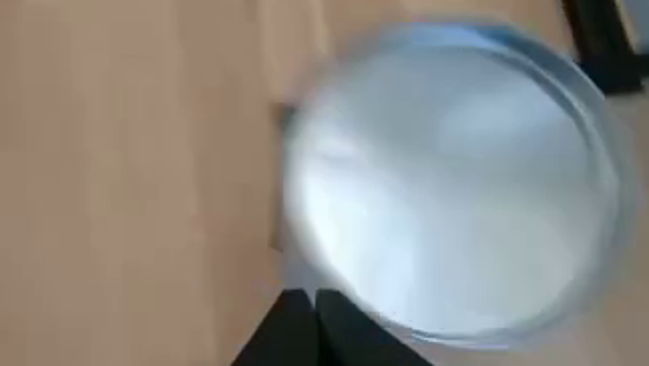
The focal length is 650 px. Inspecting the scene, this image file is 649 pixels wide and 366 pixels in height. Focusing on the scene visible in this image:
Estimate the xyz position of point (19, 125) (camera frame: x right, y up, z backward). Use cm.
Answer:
(-18.6, 3.5, -37.9)

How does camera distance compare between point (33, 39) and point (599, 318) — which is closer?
point (599, 318)

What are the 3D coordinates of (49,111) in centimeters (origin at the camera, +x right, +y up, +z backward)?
(-16.8, 4.4, -38.3)

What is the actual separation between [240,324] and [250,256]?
0.127 feet

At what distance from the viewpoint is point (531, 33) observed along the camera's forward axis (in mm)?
418

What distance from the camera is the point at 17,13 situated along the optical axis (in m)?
0.402

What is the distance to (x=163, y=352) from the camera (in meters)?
0.346

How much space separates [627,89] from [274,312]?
0.355m

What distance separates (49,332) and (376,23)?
268mm

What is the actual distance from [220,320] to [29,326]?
0.108 meters

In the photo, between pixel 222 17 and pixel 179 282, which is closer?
pixel 179 282

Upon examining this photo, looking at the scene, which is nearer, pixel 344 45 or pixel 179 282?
pixel 179 282

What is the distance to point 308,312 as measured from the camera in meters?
0.098

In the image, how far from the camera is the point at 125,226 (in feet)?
1.199

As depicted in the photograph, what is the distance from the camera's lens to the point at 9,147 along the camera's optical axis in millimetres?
375

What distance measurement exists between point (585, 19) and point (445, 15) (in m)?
0.081

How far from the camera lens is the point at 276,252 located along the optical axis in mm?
367

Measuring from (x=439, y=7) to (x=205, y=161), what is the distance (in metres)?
0.174

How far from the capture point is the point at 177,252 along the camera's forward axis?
0.363m

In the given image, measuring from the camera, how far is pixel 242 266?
1.192 ft

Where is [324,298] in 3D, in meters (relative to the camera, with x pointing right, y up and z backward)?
(0.000, -0.019, -0.106)
